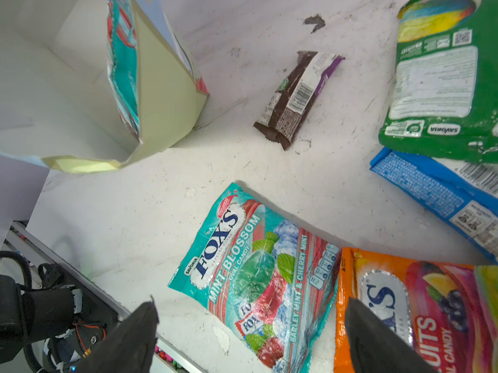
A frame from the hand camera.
From the viewpoint of someone looking back toward the camera, is the blue packet located at column 495, row 212 left of the teal packet located at column 256, row 270? -> Yes.
If the image were flipped only top to bottom, which side of the green packet located at column 476, row 106 would the teal packet located at column 256, row 270 be on, right or left? -> Left.
